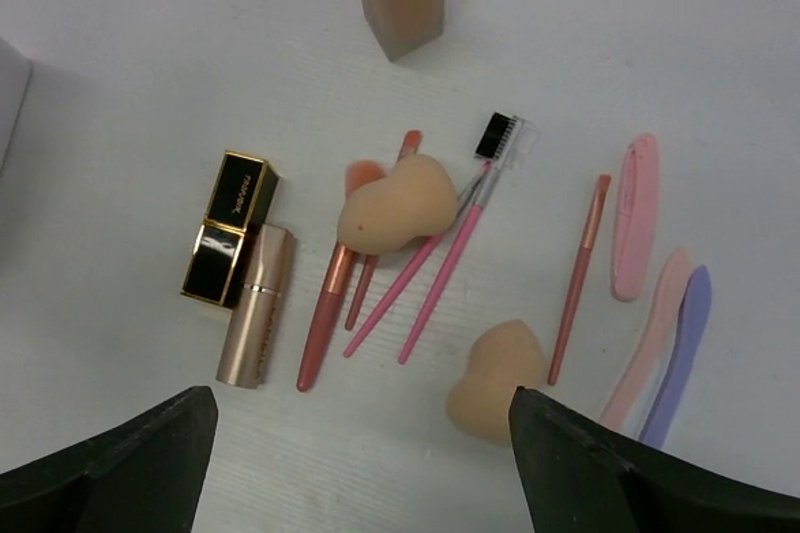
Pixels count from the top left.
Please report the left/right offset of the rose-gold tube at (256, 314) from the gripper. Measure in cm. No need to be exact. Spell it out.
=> Left: five centimetres.
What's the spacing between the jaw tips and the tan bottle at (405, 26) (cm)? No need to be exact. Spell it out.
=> Nineteen centimetres.
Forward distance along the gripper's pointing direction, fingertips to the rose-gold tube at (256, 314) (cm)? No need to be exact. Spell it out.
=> Nine centimetres.
